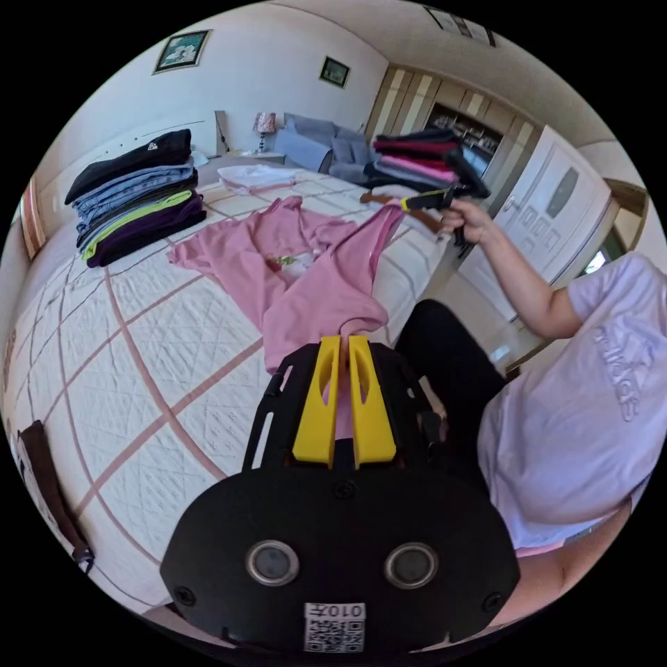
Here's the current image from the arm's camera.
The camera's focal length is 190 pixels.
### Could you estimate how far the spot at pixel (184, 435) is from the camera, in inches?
6.6 inches

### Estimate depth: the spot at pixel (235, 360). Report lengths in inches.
9.3 inches

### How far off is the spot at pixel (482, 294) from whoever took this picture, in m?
1.930 metres

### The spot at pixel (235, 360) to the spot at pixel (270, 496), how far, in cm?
22.5 centimetres

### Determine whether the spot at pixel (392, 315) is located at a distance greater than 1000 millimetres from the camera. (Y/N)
N

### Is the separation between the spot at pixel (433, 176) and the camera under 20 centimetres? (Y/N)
N

